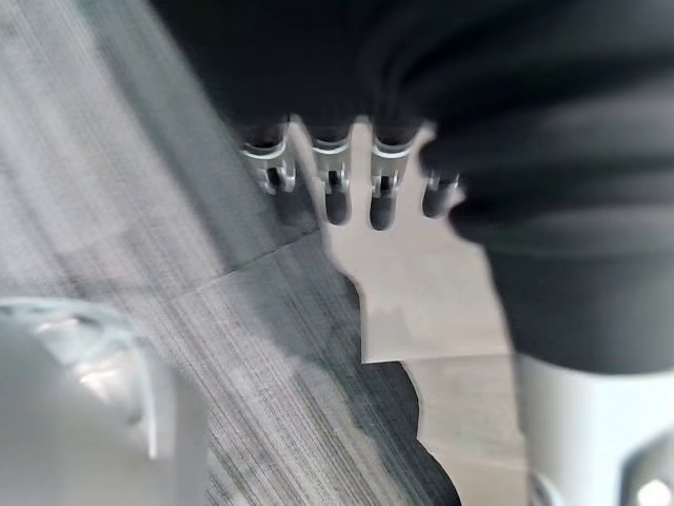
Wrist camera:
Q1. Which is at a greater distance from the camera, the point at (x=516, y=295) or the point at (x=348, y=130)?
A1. That would be the point at (x=348, y=130).

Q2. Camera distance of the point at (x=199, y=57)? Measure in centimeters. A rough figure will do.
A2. Estimated at 8 cm.

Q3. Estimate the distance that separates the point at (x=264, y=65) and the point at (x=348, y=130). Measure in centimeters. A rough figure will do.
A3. ~5 cm

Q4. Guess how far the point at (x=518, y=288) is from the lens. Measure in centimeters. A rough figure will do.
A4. I'd say 8 cm.

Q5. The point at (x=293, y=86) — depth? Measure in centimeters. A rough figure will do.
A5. Roughly 7 cm from the viewpoint.

